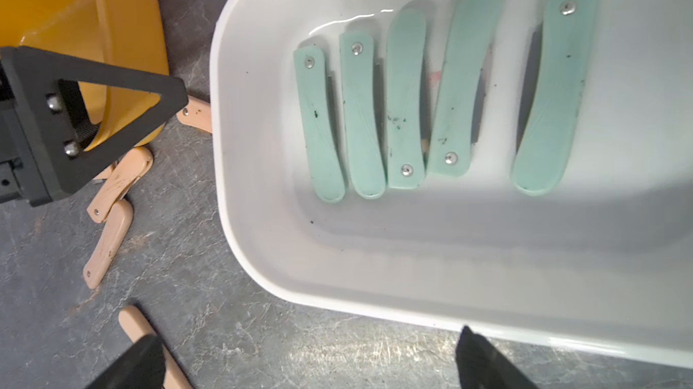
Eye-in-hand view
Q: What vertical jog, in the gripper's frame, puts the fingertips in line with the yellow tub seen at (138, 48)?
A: up 0.046 meters
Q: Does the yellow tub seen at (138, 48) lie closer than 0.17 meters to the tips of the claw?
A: no
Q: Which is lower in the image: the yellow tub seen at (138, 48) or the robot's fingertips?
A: the robot's fingertips
